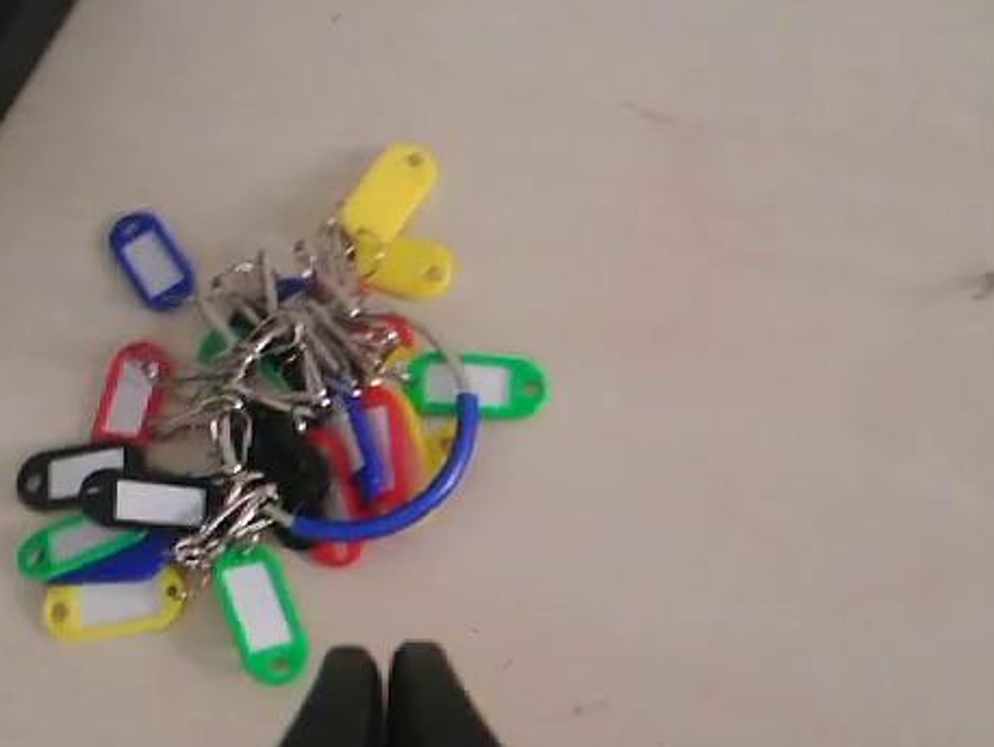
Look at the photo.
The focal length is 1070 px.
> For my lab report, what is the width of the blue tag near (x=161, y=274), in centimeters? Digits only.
2.3
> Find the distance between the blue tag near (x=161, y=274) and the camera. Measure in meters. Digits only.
0.401
